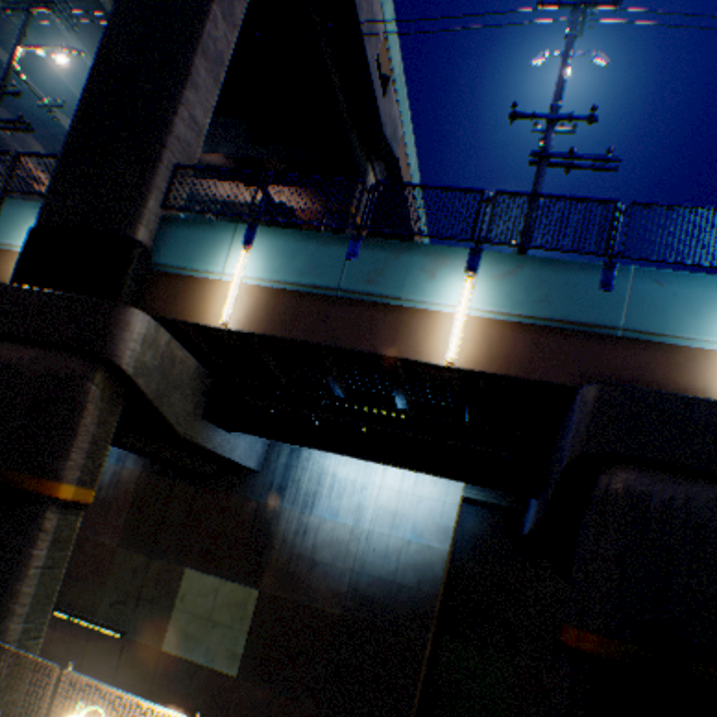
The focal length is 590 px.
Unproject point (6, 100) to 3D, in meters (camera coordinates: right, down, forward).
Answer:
(-20.45, -14.61, 35.41)

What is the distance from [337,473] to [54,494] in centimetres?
1042

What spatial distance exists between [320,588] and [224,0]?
17.2m

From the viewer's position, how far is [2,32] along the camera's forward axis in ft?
91.3

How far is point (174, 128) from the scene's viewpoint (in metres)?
14.8

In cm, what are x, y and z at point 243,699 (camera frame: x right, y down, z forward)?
(-394, 1164, 1853)

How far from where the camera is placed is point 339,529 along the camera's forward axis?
19950 mm

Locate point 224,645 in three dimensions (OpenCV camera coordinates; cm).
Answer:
(-470, 1009, 1926)

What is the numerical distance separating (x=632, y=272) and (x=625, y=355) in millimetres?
1656

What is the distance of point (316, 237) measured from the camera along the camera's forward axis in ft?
44.6

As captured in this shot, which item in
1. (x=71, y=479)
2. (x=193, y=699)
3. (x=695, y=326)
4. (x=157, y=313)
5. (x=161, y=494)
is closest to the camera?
(x=695, y=326)

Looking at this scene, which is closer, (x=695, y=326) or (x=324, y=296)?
(x=695, y=326)

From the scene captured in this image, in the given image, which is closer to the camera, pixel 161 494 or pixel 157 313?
pixel 157 313

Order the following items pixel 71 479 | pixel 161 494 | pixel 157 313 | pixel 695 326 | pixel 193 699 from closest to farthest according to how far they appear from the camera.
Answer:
pixel 695 326 → pixel 71 479 → pixel 157 313 → pixel 193 699 → pixel 161 494

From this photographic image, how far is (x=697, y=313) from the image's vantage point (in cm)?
1141

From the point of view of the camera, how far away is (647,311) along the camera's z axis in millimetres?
11594

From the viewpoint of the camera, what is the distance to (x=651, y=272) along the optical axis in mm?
11842

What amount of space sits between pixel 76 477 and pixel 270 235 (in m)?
6.97

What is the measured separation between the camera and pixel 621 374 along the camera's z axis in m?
11.3

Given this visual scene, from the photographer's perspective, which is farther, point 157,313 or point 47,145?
point 47,145

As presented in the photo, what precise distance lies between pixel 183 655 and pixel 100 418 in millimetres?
11096

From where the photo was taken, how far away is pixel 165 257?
14238 millimetres

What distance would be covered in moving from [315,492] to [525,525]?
7.19 meters
